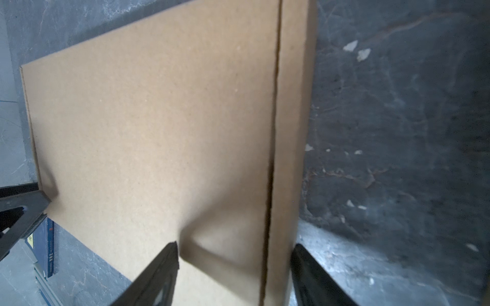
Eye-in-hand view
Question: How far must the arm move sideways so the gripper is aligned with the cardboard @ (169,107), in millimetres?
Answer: Left by 32 mm.

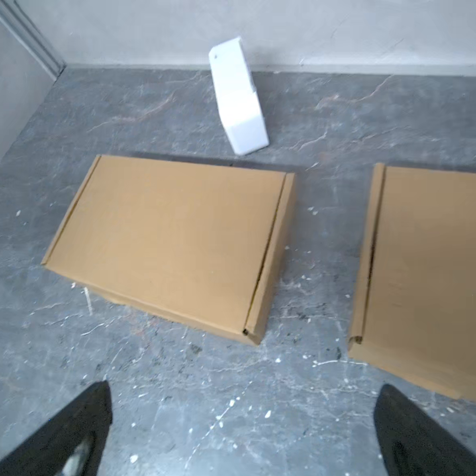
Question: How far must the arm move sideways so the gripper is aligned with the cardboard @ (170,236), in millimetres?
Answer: Left by 77 mm.

